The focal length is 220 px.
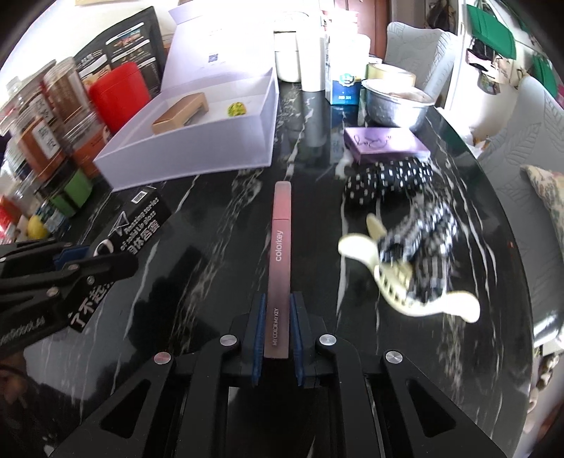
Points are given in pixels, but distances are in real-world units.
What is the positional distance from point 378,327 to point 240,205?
143mm

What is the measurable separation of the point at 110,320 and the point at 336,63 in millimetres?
399

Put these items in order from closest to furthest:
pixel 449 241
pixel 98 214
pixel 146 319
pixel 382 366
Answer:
pixel 382 366
pixel 449 241
pixel 146 319
pixel 98 214

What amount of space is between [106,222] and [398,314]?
30.4cm

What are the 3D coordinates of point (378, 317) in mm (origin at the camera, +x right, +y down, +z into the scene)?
(64, 49, 120)

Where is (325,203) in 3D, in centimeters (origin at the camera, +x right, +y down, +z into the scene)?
(3.9, -3.0, 17.4)

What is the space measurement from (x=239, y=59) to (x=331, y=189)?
31.1 cm

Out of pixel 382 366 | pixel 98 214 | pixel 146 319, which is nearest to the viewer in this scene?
pixel 382 366

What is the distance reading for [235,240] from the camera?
0.165m

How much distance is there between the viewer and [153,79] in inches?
11.74

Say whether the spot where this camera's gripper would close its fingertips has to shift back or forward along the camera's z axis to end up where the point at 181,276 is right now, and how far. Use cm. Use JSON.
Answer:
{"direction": "forward", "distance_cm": 2.4}

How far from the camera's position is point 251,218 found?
6.86 inches

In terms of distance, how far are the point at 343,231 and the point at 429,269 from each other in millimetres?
74

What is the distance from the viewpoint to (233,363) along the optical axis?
7.0 centimetres

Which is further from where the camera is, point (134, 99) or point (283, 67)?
point (283, 67)

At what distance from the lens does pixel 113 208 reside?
214 mm

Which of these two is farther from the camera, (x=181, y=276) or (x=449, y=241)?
(x=181, y=276)

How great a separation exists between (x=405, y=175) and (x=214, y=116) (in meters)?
0.287

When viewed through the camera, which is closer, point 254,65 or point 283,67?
point 254,65

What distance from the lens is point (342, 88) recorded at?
0.256 m

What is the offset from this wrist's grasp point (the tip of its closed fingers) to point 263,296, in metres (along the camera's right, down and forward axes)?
(-0.008, -0.007, -0.015)

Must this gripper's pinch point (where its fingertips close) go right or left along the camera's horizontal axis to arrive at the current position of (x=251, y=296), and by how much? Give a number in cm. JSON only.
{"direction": "left", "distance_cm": 1.8}

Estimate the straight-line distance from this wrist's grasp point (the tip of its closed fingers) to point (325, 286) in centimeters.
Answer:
3.2

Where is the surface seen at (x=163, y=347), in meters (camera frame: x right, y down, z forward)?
(-0.080, 0.075, 0.124)

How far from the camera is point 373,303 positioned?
126 millimetres

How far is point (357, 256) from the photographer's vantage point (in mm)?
139

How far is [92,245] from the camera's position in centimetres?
11.1
